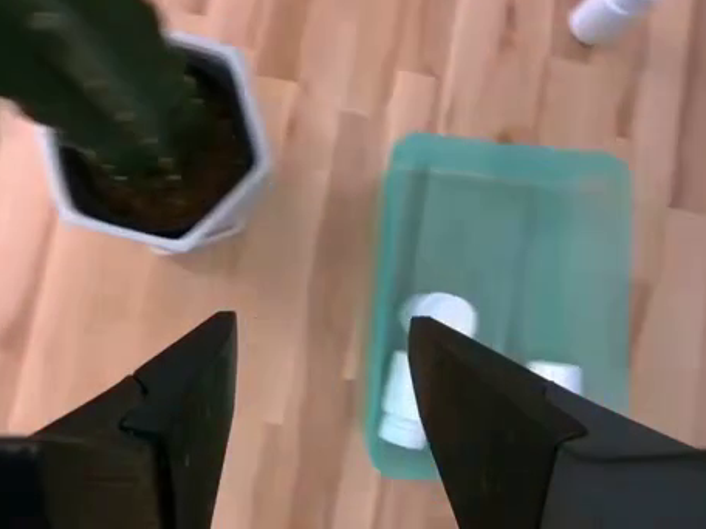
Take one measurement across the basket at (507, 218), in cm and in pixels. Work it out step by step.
Real size ≈ 23.2 cm
Edge pixels: (371, 305), (630, 309)
Size in the image = √((630 − 371)² + (309 − 305)²) = 259 px
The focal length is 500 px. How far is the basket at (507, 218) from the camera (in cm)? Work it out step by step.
Depth = focal length × real size ÷ size in the image = 500 × 23.2 ÷ 259 = 44.8 cm
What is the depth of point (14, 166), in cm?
43.3
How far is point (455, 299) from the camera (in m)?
0.365
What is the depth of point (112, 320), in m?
0.424
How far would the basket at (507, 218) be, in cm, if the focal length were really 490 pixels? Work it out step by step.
Depth = focal length × real size ÷ size in the image = 490 × 23.2 ÷ 259 = 43.9 cm
